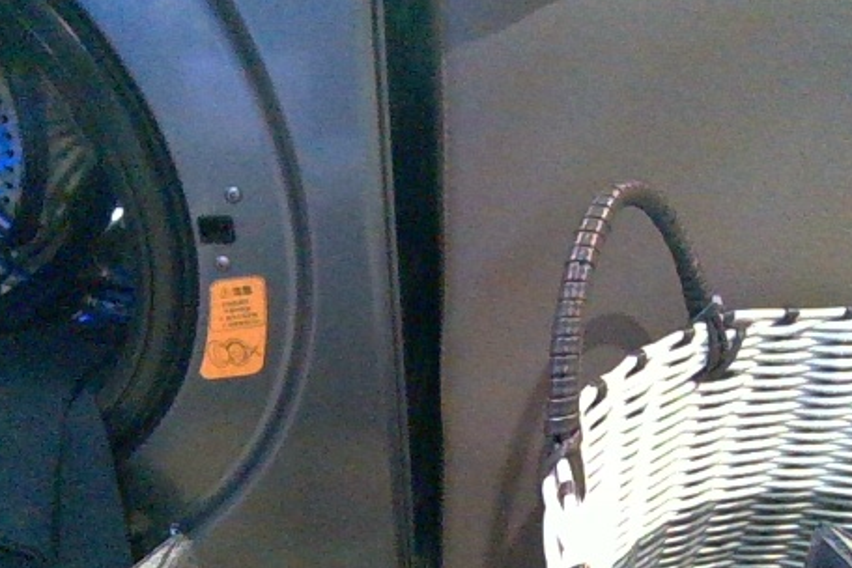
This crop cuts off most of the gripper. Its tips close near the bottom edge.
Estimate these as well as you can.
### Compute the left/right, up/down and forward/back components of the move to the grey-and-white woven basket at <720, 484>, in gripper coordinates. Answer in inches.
right: 6.3 inches; down: 7.5 inches; forward: 10.2 inches

